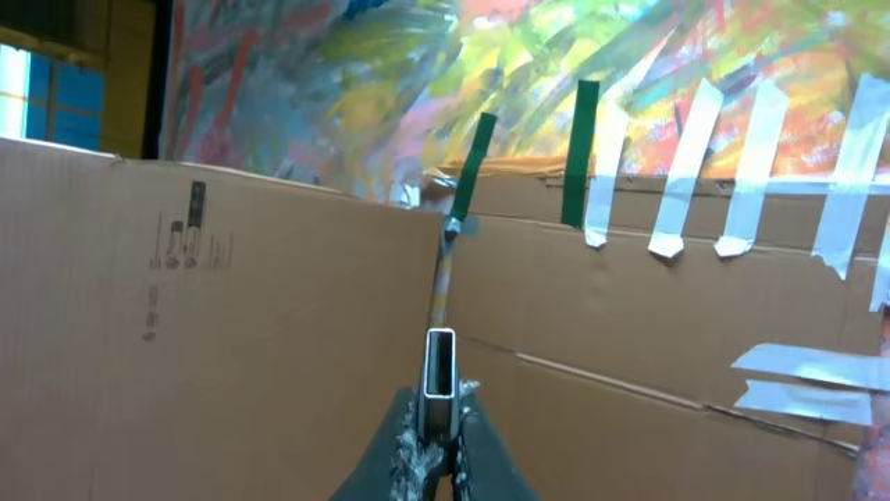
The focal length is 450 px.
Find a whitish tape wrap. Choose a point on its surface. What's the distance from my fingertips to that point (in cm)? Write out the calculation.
Where the fingertips would meet: at (442, 410), depth: about 9.5 cm
Whitish tape wrap: at (665, 244), depth: about 80.9 cm
Ahead = object depth - fingertip depth = 80.9 - 9.5 = 71.4 cm
Right of the fingertips: about 39.4 cm
Down from the fingertips: about -4.6 cm
Total distance = sqrt(ahead^2 + right^2 + down^2) = sqrt(71.4^2 + 39.4^2 + (-4.6)^2) = 81.7 cm
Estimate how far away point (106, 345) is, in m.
0.544
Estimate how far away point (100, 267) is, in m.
0.528
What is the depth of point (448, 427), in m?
0.079
